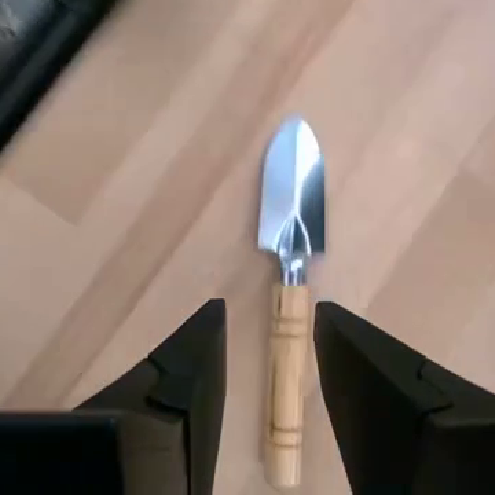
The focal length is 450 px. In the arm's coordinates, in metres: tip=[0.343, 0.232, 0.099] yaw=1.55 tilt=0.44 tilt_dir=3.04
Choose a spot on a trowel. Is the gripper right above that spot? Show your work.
Trowel: at (290, 316)
Going straight down, the gripper lands at: (247, 301)
Error right in the image: about 0.021 m
Error up in the image: about -0.008 m
Image right, in the arm's axes = (cos(yaw), sin(yaw)) = (cos(1.55), sin(1.55)) = (0.021, 1.000)
Image up, in the arm's axes = (-sin(yaw), cos(yaw)) = (-1.000, 0.021)
Move = error right * image right + error up * image up = 0.021 * (0.021, 1.000) + (-0.008) * (-1.000, 0.021) = (0.008, 0.021) m
New position = tip + move = (0.343, 0.232) + (0.008, 0.021) = (0.351, 0.253) m
Length of the move = sqrt(0.008^2 + 0.021^2) = 0.022 m
Lined up (within 0.02 m)? 0.022 >= 0.02, so no
